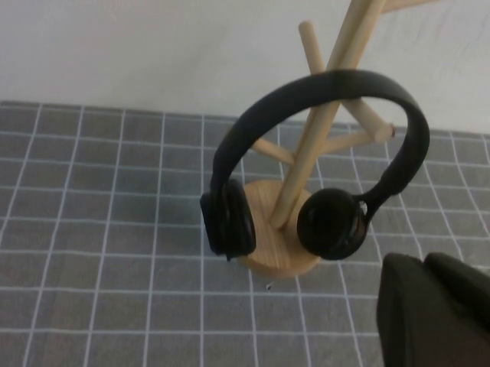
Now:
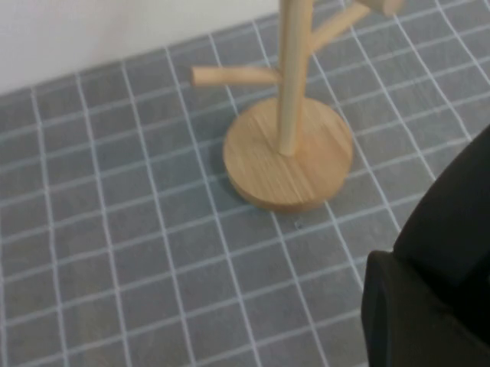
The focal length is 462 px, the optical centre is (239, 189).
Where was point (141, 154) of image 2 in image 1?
[155, 188]
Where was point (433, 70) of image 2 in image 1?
[407, 205]
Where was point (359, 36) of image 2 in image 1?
[356, 160]
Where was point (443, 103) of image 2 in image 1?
[409, 232]
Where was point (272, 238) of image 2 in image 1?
[243, 291]
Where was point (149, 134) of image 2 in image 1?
[167, 175]
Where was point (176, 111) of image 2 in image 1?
[195, 165]
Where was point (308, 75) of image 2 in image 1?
[310, 174]
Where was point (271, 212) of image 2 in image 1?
[249, 270]
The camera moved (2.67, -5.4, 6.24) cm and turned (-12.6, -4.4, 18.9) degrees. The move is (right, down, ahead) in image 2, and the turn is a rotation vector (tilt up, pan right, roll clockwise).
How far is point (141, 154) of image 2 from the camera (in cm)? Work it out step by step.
In image 1: (155, 188)
Lens distortion: small
Without the rotation = (155, 188) rotated by (12.6, 4.4, -18.9) degrees = (177, 109)
Disparity in y = 109 − 154 = -45 px
Pixels from centre = 109 − 189 = -80 px
Depth = (focal length × move down − pixels from centre × move ahead) / disparity = (462 × (-5.4) − (-80) × 6.24) / (-45) = (-2494.8 − (-499.2)) / (-45) = -1995.6 / (-45) = 44.3 cm
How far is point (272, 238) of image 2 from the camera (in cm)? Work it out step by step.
In image 1: (243, 291)
Lens distortion: small
Without the rotation = (243, 291) rotated by (12.6, 4.4, -18.9) degrees = (293, 177)
Disparity in y = 177 − 238 = -61 px
Pixels from centre = 177 − 189 = -12 px
Depth = (focal length × move down − pixels from centre × move ahead) / disparity = (462 × (-5.4) − (-12) × 6.24) / (-61) = (-2494.8 − (-74.88)) / (-61) = -2419.92 / (-61) = 39.7 cm
